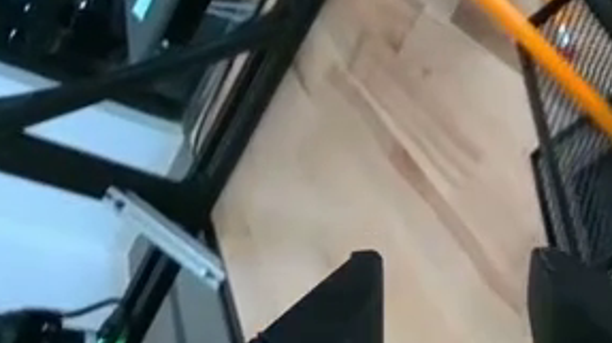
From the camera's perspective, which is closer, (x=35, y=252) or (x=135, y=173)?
(x=135, y=173)

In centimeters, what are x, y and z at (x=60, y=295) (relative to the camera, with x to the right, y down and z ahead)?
(-114.8, 58.8, 348.4)

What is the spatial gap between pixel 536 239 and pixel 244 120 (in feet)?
1.45

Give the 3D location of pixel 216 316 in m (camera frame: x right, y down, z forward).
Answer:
(-0.082, 0.137, 0.675)

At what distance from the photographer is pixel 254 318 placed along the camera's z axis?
1.976 feet

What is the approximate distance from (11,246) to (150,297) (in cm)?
283.4

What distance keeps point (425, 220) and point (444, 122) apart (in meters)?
0.07

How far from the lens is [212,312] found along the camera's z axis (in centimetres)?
68.7

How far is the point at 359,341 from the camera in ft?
0.24

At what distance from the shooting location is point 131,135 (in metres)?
3.72

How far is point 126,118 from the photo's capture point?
3.67 metres

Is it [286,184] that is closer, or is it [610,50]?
[610,50]

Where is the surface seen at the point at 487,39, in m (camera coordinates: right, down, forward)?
(0.118, -0.086, 0.437)

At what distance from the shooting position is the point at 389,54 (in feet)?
1.79

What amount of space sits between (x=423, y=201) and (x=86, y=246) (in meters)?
3.35

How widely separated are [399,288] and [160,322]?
1.463 ft

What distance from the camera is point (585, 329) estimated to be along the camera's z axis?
7.9 centimetres

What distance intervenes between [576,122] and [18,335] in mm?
719

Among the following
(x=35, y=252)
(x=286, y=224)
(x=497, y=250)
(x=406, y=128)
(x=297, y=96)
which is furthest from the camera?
(x=35, y=252)

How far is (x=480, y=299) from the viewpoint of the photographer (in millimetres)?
370

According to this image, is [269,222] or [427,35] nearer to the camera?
[427,35]

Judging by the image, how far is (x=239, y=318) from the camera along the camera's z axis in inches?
24.73

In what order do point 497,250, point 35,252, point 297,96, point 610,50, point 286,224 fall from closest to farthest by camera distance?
point 610,50, point 497,250, point 286,224, point 297,96, point 35,252
